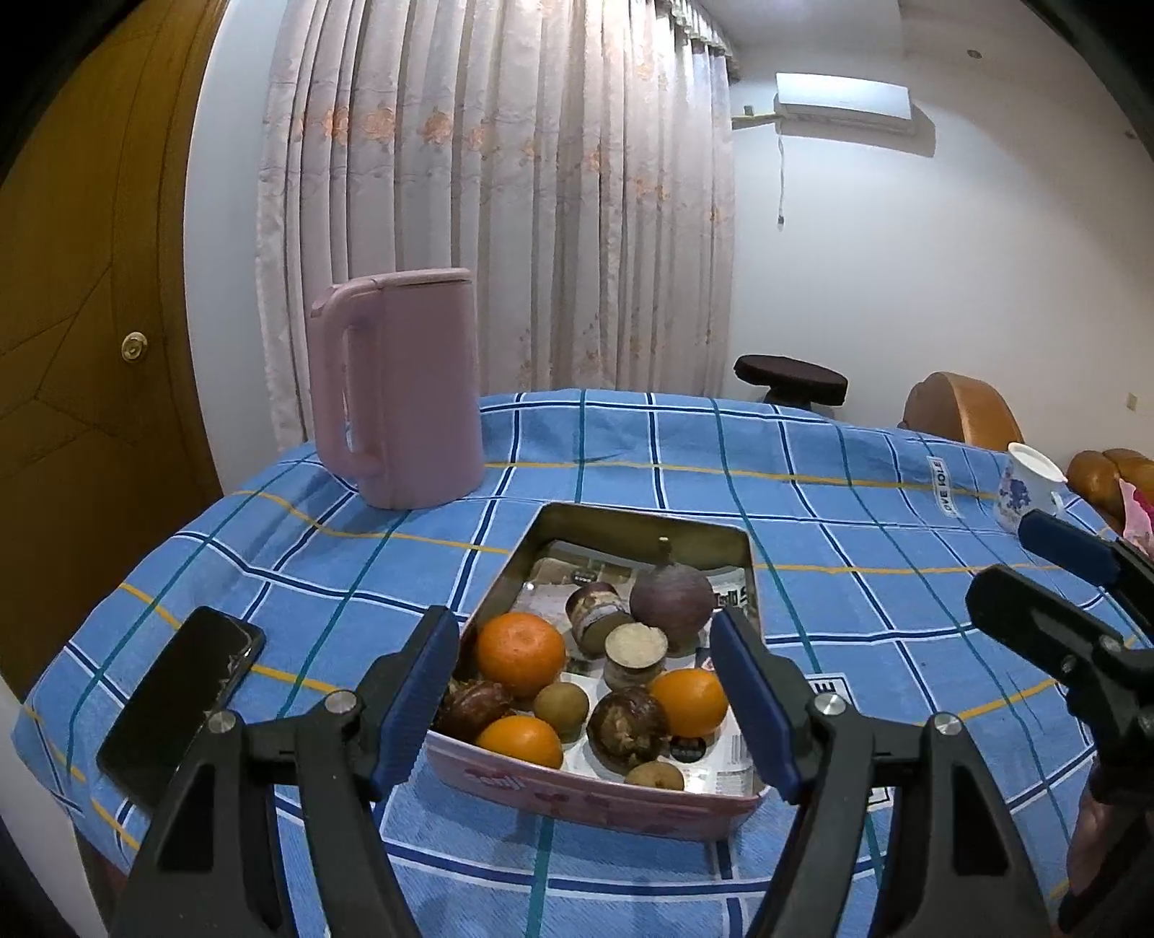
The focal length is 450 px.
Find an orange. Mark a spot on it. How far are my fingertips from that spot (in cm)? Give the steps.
Where the fingertips would meet: pixel (580, 612), depth: about 13.1 cm
Orange: pixel (523, 653), depth: about 20.9 cm
Forward = object depth - fingertip depth = 20.9 - 13.1 = 7.8 cm
Right of the fingertips: about -2.8 cm
Down from the fingertips: about 4.3 cm
Straight-line distance = sqrt(forward^2 + right^2 + down^2) = sqrt(7.8^2 + (-2.8)^2 + 4.3^2) = 9.3 cm
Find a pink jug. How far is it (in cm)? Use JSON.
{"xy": [390, 340], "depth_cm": 32.7}
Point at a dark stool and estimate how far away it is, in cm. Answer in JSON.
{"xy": [795, 382], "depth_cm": 195.2}
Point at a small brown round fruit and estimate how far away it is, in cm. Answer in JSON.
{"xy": [655, 773], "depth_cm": 16.3}
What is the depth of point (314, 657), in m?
0.23
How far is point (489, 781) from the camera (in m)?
0.16
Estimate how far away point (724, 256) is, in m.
2.19
